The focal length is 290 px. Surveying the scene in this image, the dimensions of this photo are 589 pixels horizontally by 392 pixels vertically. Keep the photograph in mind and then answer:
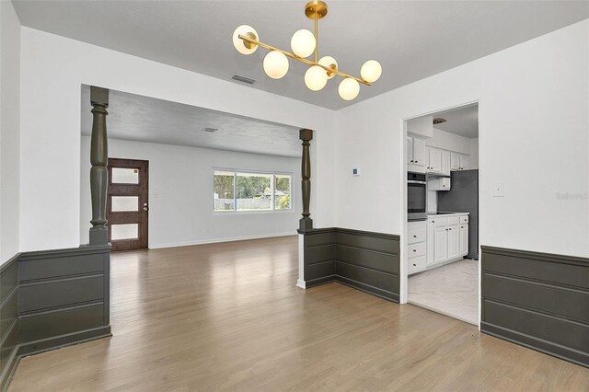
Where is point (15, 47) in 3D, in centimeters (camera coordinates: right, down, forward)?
(-210, -112, 216)

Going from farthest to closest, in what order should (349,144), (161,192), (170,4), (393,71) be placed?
(161,192) > (349,144) > (393,71) > (170,4)

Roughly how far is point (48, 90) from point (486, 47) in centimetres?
385

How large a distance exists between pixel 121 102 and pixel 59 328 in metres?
2.86

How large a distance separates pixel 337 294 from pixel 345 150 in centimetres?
205

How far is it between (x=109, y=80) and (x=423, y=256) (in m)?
4.79

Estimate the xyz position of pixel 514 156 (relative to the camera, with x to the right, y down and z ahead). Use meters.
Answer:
(1.98, -0.35, 2.59)

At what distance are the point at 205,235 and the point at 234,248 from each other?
1234mm

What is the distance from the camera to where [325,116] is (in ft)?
14.4

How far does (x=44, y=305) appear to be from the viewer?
2.41 meters

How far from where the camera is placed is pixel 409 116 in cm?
345

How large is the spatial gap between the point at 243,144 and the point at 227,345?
523cm

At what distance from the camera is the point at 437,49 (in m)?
2.66

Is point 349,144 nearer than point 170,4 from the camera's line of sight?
No

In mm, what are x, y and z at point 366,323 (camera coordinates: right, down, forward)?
(730, 1289, 2908)

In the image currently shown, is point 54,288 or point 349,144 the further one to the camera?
point 349,144

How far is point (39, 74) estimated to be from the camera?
7.82 feet

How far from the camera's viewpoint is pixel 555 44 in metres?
2.35

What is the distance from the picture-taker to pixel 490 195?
2.75m

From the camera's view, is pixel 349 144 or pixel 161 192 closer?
pixel 349 144

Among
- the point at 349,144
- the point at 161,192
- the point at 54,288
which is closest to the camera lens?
the point at 54,288

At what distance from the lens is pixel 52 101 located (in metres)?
2.44

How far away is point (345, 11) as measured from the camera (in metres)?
2.10
